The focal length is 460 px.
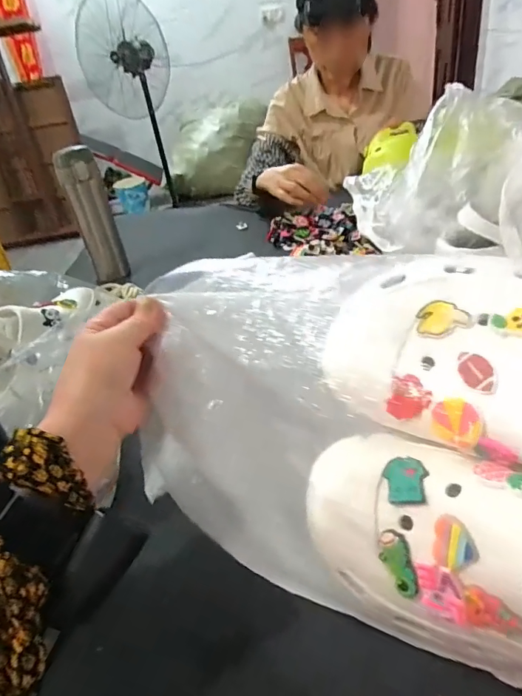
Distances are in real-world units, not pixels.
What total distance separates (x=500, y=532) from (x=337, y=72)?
1121 mm

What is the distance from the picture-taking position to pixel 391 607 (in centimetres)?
24.9

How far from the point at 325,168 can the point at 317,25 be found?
0.313 metres

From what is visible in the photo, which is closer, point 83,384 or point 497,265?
point 497,265

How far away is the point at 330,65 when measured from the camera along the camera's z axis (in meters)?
1.033

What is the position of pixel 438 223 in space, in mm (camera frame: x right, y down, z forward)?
(239, -167, 604)

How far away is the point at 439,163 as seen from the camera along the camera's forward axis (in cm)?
63.5

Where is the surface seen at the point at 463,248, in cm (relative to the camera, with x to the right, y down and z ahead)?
(26.5, -12.9, 58.7)

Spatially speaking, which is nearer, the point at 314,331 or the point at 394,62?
the point at 314,331

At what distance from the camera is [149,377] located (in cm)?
35.0

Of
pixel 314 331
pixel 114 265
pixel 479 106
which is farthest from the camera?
pixel 114 265

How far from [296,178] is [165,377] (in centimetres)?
62.0

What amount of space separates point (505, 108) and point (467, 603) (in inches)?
27.70

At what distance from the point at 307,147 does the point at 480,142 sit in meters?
0.604

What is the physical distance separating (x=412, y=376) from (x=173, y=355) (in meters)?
0.182

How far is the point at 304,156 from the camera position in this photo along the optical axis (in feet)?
3.840

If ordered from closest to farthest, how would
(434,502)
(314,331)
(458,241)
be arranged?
(434,502) → (314,331) → (458,241)

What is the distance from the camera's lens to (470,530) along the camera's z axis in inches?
8.47

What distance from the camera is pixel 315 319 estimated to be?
0.271 m

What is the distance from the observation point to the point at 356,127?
1125mm

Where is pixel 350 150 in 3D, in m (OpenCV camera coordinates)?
(0.226, -0.501, 1.141)

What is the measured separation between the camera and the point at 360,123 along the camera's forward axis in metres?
1.127

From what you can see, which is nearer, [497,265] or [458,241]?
[497,265]
